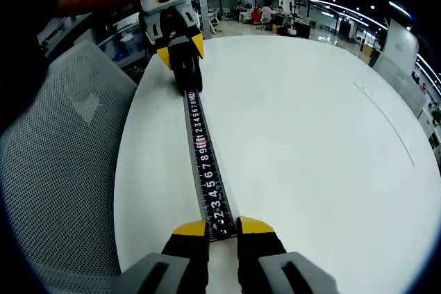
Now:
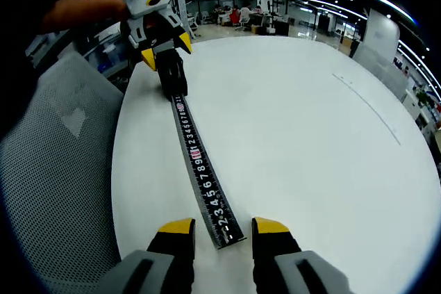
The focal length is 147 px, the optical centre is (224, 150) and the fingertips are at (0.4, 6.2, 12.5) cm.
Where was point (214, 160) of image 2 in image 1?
[219, 152]
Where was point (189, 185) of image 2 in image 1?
[190, 176]
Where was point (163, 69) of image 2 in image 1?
[177, 63]
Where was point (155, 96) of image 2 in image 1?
[168, 89]
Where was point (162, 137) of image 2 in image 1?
[171, 133]
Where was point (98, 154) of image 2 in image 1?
[108, 142]
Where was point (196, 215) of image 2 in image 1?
[195, 207]
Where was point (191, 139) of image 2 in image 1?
[198, 128]
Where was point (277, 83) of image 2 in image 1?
[296, 87]
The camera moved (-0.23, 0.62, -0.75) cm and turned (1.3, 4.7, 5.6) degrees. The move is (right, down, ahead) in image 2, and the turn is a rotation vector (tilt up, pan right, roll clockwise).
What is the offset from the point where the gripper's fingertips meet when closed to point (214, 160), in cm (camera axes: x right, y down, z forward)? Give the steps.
Same point in image 1: (219, 152)
Lens distortion: small
Corrected for the turn = (219, 152) rotated by (-1.3, -4.7, -5.6) degrees = (207, 156)
Shift in x = 207 − 214 = -7 px, too small to triangulate
Depth ≈ 17.2 cm
Right of the camera = (x − centre x) × depth ÷ focal length = (214 − 224) × 17.2 ÷ 147 = -1.2 cm
Down from the camera = (y − centre y) × depth ÷ focal length = (160 − 150) × 17.2 ÷ 147 = 1.2 cm
From the fingertips = (right, down, depth) − fingertips = (-1.2, 1.2, 17.2) − (0.4, 6.2, 12.5) = (-1.6, -5.0, 4.7) cm
Would closing now pinch that exact spot? no
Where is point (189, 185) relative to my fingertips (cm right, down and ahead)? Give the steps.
Same point in image 1: (190, 176)
Lens distortion: small
Corrected for the turn = (190, 176) rotated by (-1.3, -4.7, -5.6) degrees = (180, 184)
Shift in x = 180 − 189 = -9 px, too small to triangulate
Depth ≈ 15.6 cm
Right of the camera ≈ -3.9 cm
Down from the camera ≈ 3.9 cm
From the fingertips = (right, down, depth) − fingertips = (-3.9, 3.9, 15.6) − (0.4, 6.2, 12.5) = (-4.3, -2.3, 3.1) cm
Would closing now pinch that exact spot? no
